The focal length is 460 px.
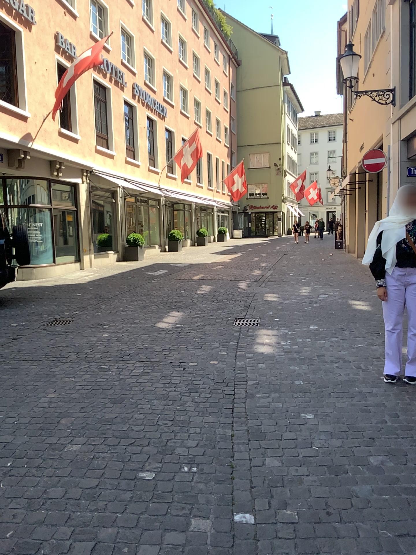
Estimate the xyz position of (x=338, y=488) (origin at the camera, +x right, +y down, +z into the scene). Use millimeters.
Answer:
(668, 1095, 2391)

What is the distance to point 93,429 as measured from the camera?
3.12 m

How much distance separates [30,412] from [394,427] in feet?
8.49

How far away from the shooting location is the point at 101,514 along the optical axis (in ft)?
7.18

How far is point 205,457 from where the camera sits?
2.75 metres

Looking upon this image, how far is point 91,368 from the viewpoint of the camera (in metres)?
4.49

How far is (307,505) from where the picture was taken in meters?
2.25

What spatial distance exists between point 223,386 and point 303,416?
876 millimetres

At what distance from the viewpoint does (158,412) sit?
3426mm

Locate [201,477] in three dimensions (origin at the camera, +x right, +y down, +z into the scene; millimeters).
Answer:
(-40, 1101, 2535)

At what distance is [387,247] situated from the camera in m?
3.82

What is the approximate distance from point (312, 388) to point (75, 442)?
76.9 inches

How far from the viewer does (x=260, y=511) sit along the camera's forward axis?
221cm

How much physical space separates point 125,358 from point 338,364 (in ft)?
7.07

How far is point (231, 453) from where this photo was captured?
2.81m

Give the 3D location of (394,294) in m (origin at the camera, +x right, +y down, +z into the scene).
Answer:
(1.53, 0.16, 3.81)

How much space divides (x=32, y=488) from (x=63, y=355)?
8.72ft
